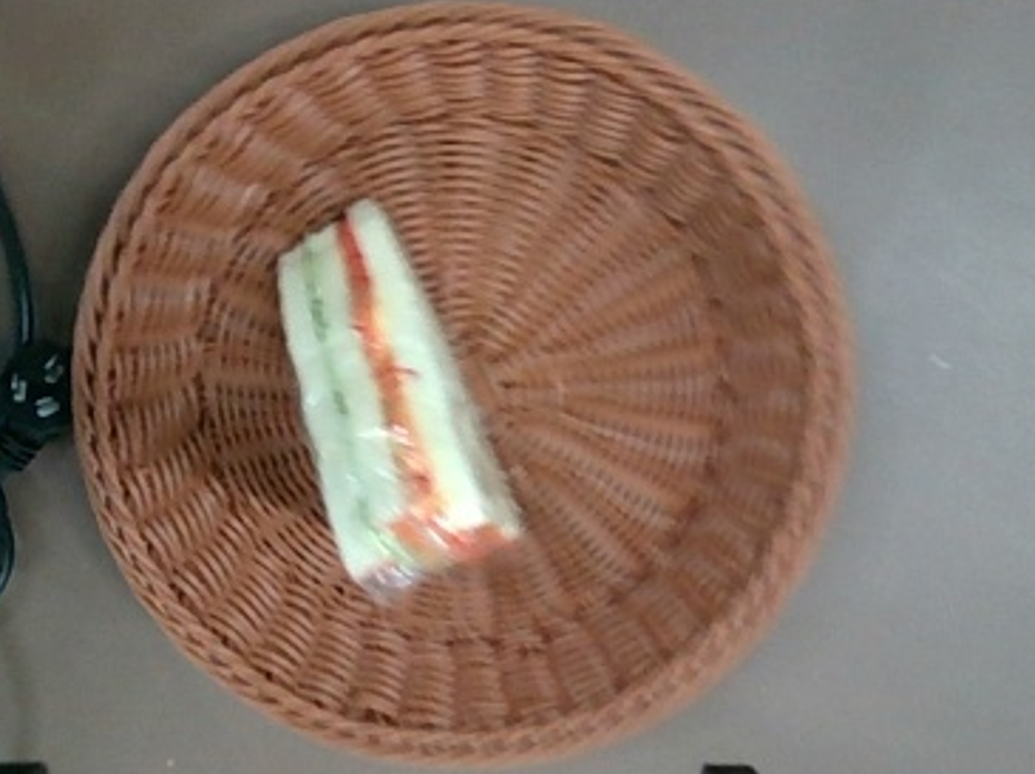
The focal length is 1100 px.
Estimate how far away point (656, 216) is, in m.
0.44
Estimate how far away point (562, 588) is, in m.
0.47
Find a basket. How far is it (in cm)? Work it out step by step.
Pixel: (687, 301)
Opposite edges: (75, 382), (849, 382)
Size in the image = 849 − 75 = 774 px
Physical size ≈ 28.9 cm
Distance from the camera = focal length × physical size ÷ size in the image = 1100 × 28.9 ÷ 774 = 41.1 cm
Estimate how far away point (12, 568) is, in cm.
49.0
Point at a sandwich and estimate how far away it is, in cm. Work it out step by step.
Pixel: (389, 429)
Opposite edges: (307, 426), (454, 365)
Size in the image = √((454 − 307)² + (426 − 365)²) = 159 px
Physical size ≈ 5.5 cm
Distance from the camera = focal length × physical size ÷ size in the image = 1100 × 5.5 ÷ 159 = 38.1 cm
